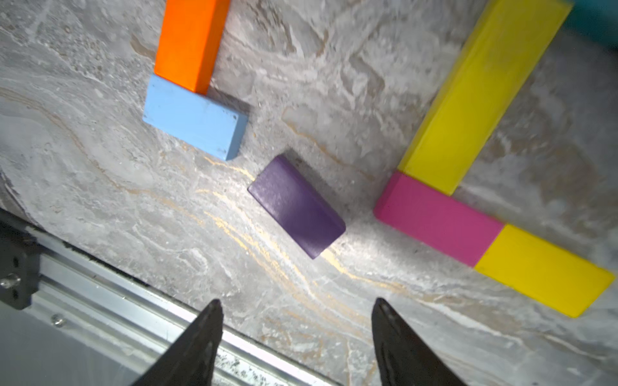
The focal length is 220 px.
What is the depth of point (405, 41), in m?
0.12
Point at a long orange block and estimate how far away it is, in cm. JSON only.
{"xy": [190, 43], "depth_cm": 12.3}
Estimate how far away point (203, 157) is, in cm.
15.2
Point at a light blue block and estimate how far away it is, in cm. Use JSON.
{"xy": [193, 117], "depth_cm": 13.2}
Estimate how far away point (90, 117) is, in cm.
16.0
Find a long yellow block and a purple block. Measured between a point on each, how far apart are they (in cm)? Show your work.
Long yellow block: at (481, 96), depth ≈ 10.6 cm
Purple block: at (295, 207), depth ≈ 13.4 cm
Offset across the image ≈ 10.6 cm
Depth offset = 13.4 − 10.6 = 2.8 cm
Total distance = √(offset across the image² + depth offset²) = √(10.6² + 2.8²) = 11.0 cm
